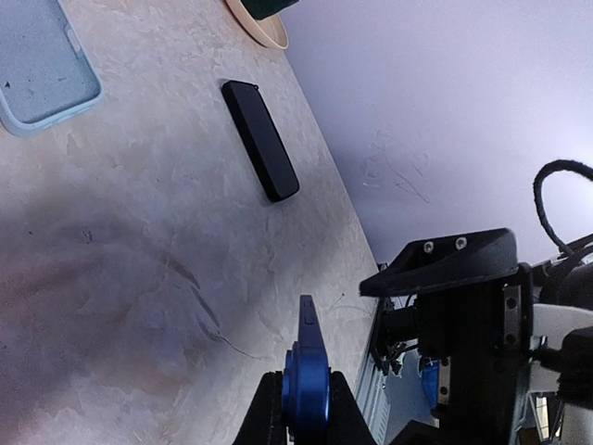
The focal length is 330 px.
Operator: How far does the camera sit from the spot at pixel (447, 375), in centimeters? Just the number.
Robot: 16.8
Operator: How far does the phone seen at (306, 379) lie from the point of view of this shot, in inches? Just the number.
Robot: 2.7
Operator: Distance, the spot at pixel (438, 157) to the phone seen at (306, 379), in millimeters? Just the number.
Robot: 681
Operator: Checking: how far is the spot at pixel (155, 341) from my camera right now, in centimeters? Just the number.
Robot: 17.4
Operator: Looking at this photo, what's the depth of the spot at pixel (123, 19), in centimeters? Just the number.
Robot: 22.4
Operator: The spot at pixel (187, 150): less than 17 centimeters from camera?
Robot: No.
